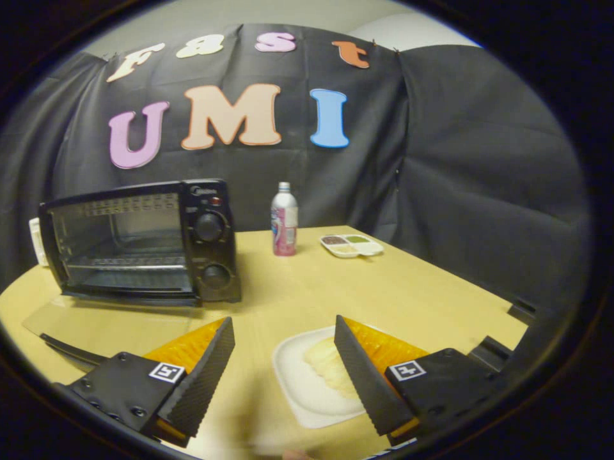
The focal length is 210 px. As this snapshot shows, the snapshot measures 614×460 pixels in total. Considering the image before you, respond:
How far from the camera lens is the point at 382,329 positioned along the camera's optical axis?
0.783ft

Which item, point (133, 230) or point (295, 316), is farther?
point (133, 230)

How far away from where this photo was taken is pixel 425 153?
2.327ft

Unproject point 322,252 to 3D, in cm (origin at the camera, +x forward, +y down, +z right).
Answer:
(54.2, 6.5, 4.0)

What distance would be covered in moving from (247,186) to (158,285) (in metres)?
0.514

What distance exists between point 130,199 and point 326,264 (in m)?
0.402

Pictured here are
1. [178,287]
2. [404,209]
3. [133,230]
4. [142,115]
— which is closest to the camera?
[178,287]

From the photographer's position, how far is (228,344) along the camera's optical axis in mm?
116

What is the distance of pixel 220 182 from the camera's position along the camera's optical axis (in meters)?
0.225

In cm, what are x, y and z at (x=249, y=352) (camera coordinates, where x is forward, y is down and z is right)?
(19.4, 16.1, -6.3)

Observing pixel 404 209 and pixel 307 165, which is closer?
pixel 307 165

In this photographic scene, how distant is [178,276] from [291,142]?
2.067 ft

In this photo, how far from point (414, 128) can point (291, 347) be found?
97.8cm

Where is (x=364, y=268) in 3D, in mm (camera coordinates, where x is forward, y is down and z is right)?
(438, 95, 127)

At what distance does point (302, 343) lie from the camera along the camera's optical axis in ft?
0.682

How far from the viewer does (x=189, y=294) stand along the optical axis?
0.246 metres

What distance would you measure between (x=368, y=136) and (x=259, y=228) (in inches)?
23.83

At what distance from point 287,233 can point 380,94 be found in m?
0.833

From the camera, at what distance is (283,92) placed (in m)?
0.621

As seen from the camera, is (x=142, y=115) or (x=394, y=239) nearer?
(x=142, y=115)

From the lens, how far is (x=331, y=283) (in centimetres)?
37.4

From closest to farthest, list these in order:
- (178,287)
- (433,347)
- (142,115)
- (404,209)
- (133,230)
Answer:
1. (433,347)
2. (178,287)
3. (133,230)
4. (142,115)
5. (404,209)

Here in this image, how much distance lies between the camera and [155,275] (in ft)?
0.926
